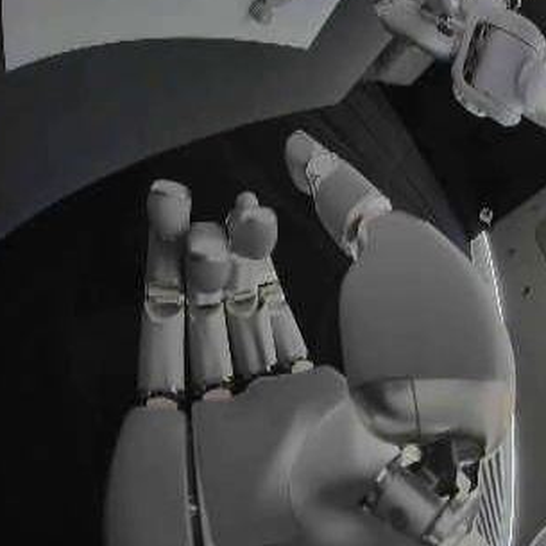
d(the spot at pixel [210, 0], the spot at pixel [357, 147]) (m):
2.036
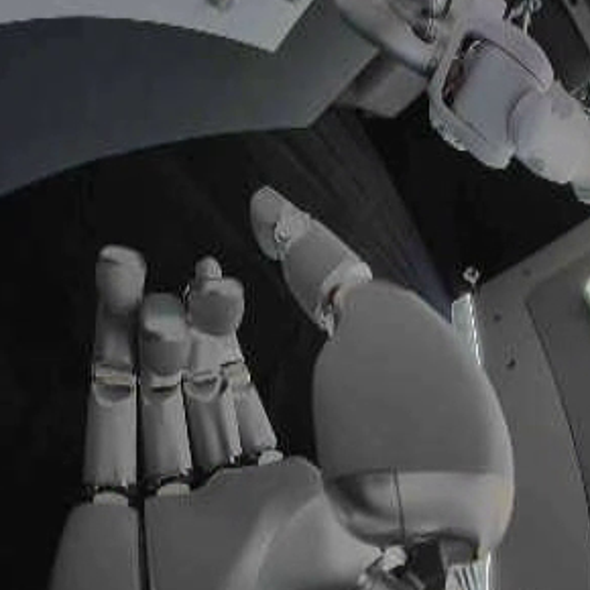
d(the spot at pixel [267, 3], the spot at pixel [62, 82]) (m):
0.227
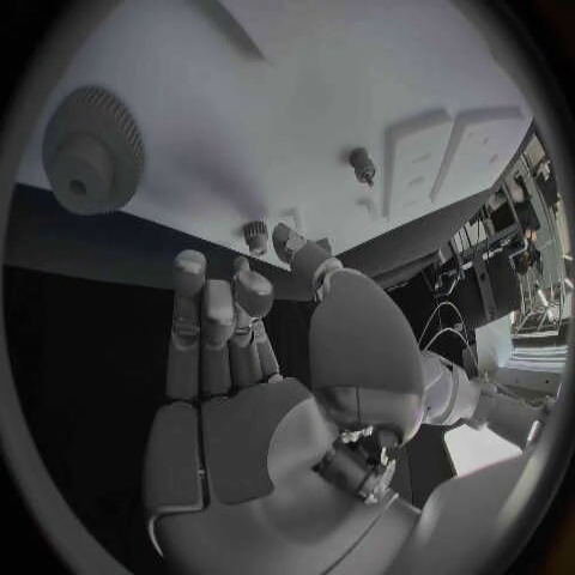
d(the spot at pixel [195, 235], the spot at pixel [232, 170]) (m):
0.068
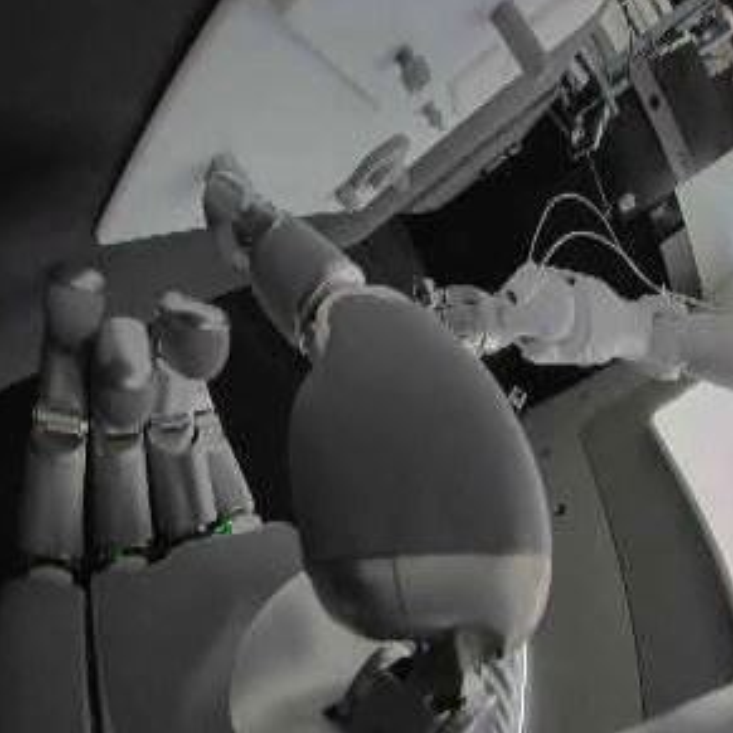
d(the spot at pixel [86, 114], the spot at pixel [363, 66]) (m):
0.105
